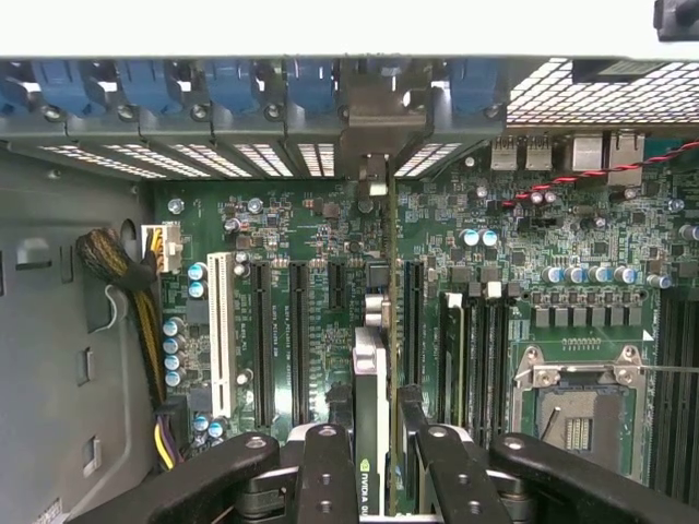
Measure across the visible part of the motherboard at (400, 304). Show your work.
Actual size ≈ 27.7 cm
Edge pixels: (162, 290), (659, 320)
Size in pixels = √((659 − 162)² + (320 − 290)²) = 498 px
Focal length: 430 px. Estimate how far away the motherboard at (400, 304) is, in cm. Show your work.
Depth = focal length × actual size / size in pixels = 430 × 27.7 / 498 = 23.9 cm
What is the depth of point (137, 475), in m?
0.22
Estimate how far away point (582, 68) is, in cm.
10.0
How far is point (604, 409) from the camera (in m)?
0.24
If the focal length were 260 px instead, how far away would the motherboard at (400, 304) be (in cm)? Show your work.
Depth = focal length × actual size / size in pixels = 260 × 27.7 / 498 = 14.5 cm
